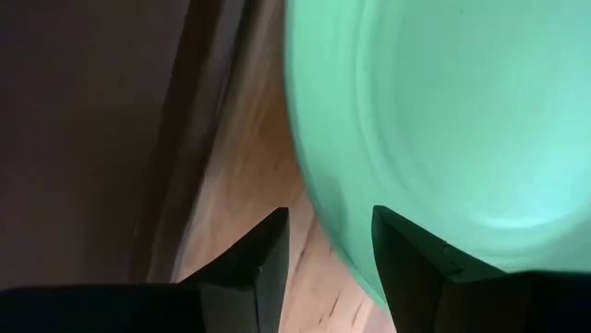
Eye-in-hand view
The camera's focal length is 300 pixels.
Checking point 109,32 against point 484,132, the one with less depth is point 109,32.
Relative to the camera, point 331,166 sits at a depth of 11.3 centimeters.
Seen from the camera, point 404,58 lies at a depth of 12.5 centimeters.
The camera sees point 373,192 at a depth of 12.6 centimeters.
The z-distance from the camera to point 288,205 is 13.2 centimeters.
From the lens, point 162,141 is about 11.4 centimeters away.
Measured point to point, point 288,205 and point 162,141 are 5.8 centimeters apart.
